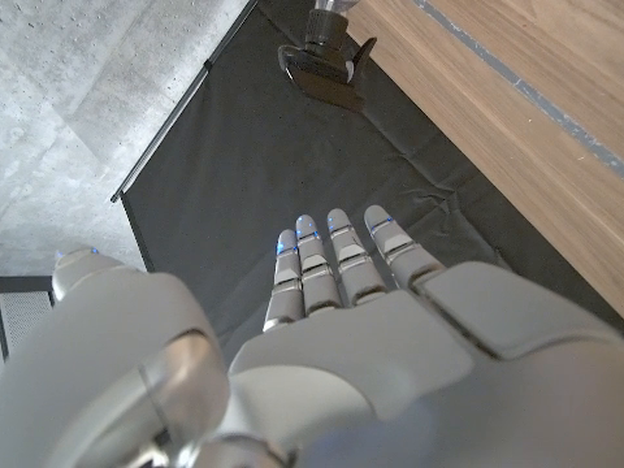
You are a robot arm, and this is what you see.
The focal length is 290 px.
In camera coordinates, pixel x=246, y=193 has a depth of 808 mm.
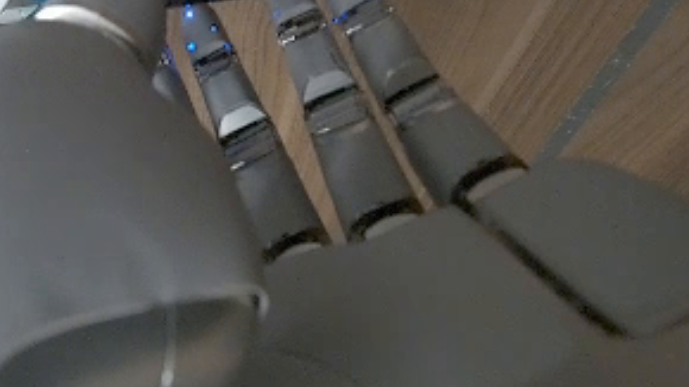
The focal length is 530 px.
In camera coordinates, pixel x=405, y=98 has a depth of 121 mm.
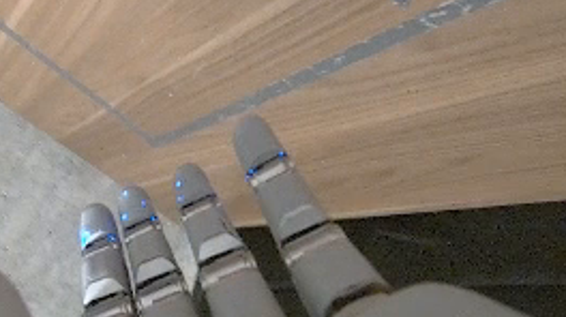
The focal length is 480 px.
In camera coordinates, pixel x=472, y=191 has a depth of 642 mm.
